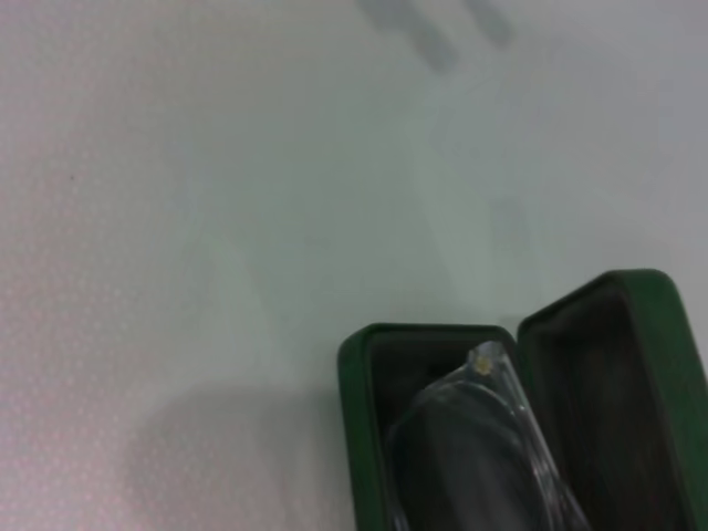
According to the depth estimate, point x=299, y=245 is 24.2 cm from the camera.
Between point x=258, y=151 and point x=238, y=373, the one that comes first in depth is point x=238, y=373.
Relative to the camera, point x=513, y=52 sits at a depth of 34.9 cm.
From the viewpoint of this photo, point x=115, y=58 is 22.8 cm away.
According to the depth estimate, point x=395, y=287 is 25.6 cm from the camera.
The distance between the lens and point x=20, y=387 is 17.9 cm.
